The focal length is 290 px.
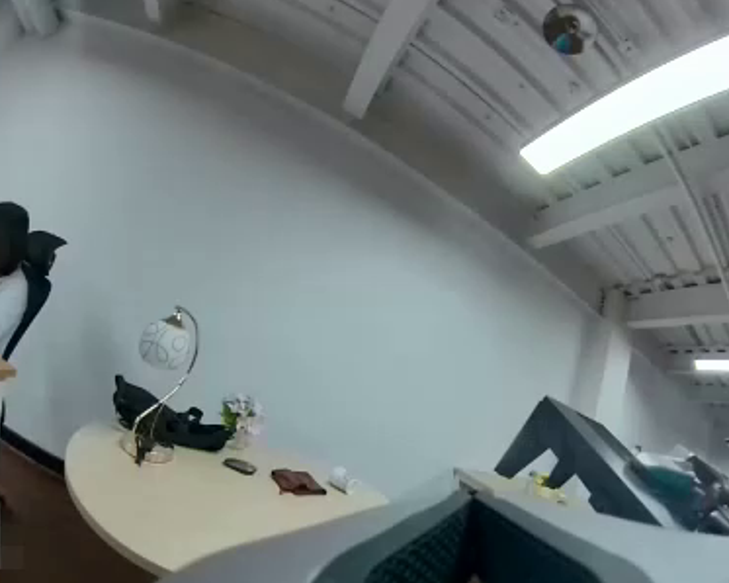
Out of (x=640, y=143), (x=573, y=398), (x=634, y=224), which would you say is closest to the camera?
(x=640, y=143)

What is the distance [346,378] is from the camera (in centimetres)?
173.4

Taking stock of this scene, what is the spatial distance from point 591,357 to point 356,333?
2.369 m

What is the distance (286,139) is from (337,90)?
472 millimetres

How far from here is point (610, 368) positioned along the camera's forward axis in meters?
2.158

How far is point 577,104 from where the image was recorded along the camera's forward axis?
4.292 ft

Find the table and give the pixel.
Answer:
[174, 509]

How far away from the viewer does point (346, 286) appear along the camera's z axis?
1837mm

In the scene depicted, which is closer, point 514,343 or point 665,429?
point 514,343

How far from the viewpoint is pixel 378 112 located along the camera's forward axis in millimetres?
1986

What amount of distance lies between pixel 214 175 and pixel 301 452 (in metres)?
1.662

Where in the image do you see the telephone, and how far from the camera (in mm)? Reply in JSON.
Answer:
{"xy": [583, 452], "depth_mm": 183}

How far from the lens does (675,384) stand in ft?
9.421

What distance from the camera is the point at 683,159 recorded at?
1.009m

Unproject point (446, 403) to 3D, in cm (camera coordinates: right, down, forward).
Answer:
(53.9, 76.9, 187.0)

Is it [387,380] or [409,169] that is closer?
[387,380]

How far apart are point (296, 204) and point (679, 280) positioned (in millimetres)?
3316

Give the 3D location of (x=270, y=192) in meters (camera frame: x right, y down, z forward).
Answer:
(-0.562, -0.582, 1.818)

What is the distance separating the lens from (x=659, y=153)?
1183mm
